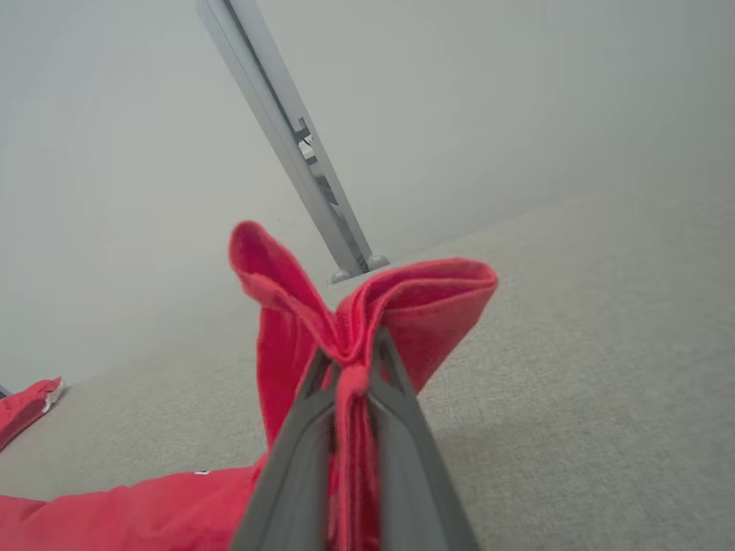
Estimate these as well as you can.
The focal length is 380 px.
How far does the surface at <217, 378> lie from the point of view of this shot?
[a] 34 cm
[b] 17 cm
a
Which is further off, the surface at <70, 161> or the surface at <230, 448>?
[a] the surface at <70, 161>
[b] the surface at <230, 448>
a
For this image, determine the depth of the surface at <504, 132>.
[a] 39 cm
[b] 137 cm
[c] 91 cm
[d] 60 cm
d
I want to know how far the surface at <690, 99> is from the camera.
[a] 119 cm
[b] 57 cm
b
how far the surface at <70, 161> from the surface at <217, 378>
[a] 53 cm
[b] 110 cm
a
How long would a straight line from the surface at <707, 59> to the surface at <690, 99> be?
[a] 17 cm
[b] 3 cm
[c] 9 cm
[d] 5 cm
d
How far away from the viewer does the surface at <707, 59> sit?
[a] 103 cm
[b] 195 cm
[c] 54 cm
[d] 370 cm
c
